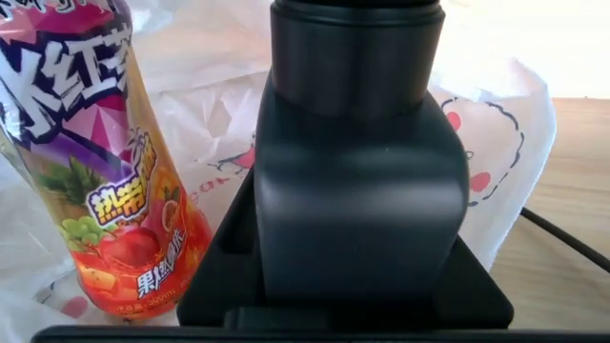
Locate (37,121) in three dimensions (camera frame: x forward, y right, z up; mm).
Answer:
(95, -82, 15)

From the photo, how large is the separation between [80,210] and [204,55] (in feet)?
0.457

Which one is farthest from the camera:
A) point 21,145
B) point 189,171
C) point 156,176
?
point 189,171

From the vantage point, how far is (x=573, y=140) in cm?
26.8

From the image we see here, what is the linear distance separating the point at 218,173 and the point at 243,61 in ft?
0.276

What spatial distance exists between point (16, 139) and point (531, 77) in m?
0.201

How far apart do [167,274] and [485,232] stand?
0.477 ft

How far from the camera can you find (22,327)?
0.502 feet

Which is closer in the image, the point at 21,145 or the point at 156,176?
the point at 21,145

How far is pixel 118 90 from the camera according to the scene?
10.3 centimetres

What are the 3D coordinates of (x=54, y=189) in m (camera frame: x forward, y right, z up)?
(0.110, -0.088, -0.006)

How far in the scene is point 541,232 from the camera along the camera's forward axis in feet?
0.643

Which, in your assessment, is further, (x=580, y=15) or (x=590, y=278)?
(x=580, y=15)

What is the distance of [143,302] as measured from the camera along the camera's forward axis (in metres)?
0.139

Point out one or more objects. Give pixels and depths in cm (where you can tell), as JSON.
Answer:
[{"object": "bottle", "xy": [113, 191], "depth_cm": 11.6}, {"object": "black housing", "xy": [357, 191]}, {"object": "shopping bag", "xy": [496, 133], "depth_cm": 15.9}]

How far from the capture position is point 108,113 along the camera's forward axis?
0.340 feet

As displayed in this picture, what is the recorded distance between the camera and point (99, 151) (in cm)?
10.7

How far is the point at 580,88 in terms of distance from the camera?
308mm
